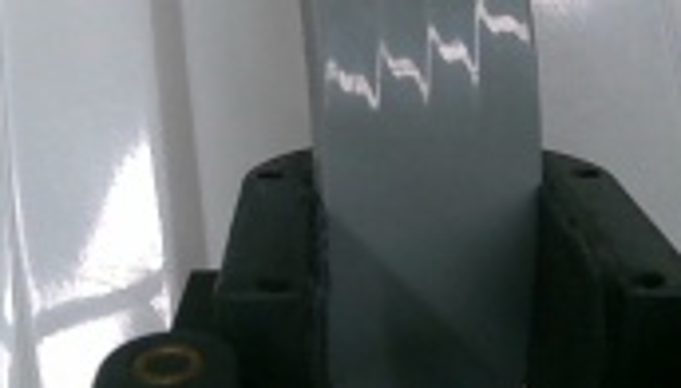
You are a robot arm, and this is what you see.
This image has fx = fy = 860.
Depth reading at point (445, 302) (centimetres)? Round it. 10 cm
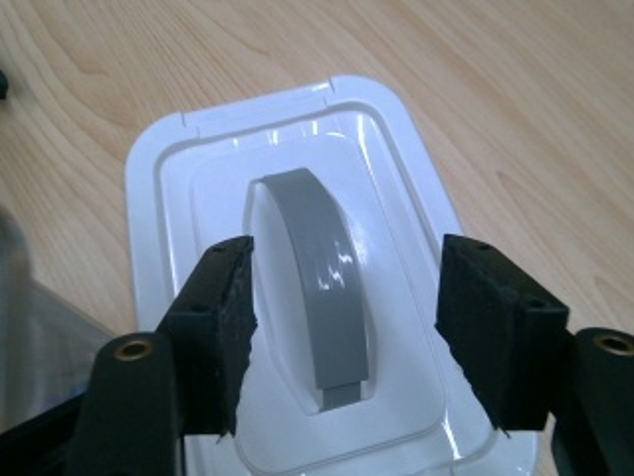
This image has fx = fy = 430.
Depth reading at point (66, 191) (centimetres)? Round it. 25 cm
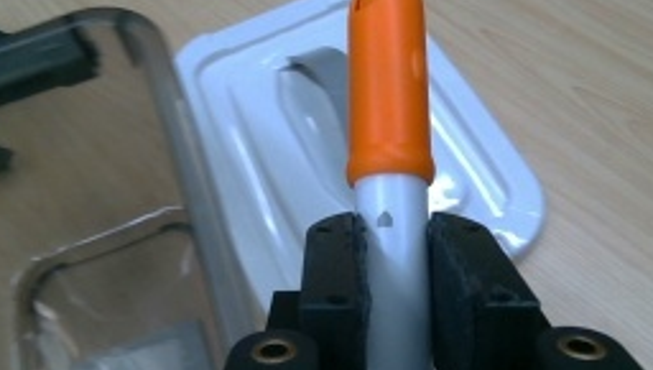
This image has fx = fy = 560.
Depth reading at point (626, 16) (centimetres)? Round it. 38 cm
